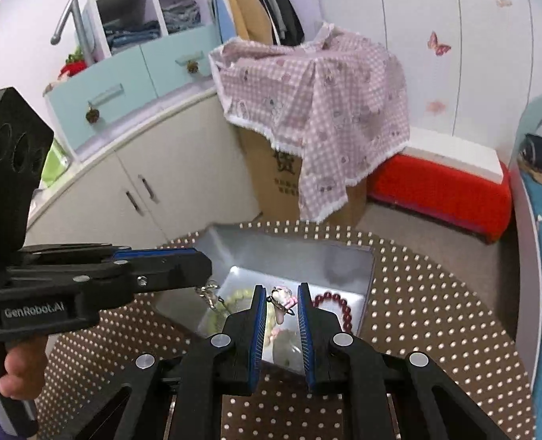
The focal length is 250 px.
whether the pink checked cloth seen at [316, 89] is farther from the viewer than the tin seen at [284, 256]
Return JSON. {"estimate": true}
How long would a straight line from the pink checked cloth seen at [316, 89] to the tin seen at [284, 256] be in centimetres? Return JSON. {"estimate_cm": 59.7}
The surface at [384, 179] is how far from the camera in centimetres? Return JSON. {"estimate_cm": 112.1}
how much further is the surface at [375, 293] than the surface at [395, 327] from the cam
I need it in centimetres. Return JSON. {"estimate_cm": 2.9}
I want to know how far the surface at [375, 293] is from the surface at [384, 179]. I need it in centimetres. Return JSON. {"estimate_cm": 106.8}
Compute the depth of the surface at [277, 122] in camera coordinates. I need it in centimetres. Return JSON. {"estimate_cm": 75.2}
